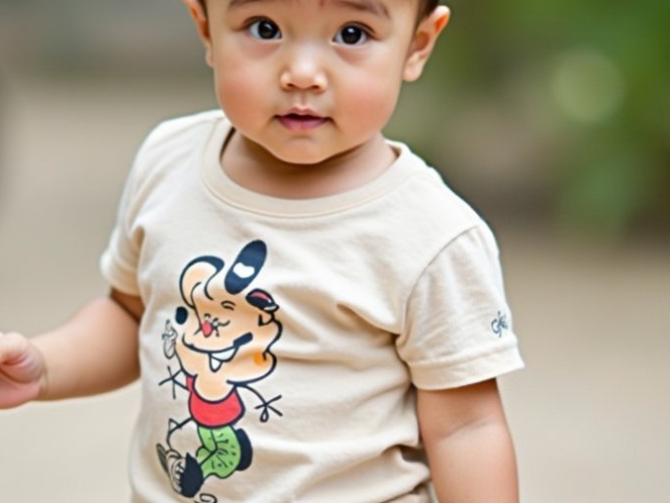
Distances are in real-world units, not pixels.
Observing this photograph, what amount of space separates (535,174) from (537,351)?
233cm

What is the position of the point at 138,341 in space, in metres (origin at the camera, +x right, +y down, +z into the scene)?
(-0.23, 0.10, 1.95)

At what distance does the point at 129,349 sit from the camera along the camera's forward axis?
1949mm

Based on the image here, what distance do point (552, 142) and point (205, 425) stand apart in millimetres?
4420

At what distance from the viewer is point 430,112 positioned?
19.3 feet

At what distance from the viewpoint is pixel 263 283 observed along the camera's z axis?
5.60ft

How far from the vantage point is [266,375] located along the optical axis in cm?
171

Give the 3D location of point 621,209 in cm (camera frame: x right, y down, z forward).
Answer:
(90, -13, 530)

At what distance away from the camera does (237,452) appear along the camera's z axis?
171 cm

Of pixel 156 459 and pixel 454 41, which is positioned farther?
pixel 454 41

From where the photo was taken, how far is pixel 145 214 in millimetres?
1827

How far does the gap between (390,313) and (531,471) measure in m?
1.92

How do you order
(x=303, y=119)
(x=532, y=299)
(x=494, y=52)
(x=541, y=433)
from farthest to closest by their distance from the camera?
(x=494, y=52)
(x=532, y=299)
(x=541, y=433)
(x=303, y=119)

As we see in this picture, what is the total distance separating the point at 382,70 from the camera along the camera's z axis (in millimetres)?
1689

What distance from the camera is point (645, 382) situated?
13.7 ft

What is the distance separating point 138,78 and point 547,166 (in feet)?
13.0

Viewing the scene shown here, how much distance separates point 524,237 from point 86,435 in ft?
7.49

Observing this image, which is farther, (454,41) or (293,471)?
(454,41)

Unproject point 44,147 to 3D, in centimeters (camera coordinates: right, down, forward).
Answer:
(-134, -48, 773)

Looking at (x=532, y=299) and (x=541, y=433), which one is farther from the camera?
(x=532, y=299)

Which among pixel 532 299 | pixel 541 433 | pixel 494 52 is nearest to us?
pixel 541 433

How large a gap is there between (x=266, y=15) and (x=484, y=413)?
463mm

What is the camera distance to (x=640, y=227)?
581 centimetres
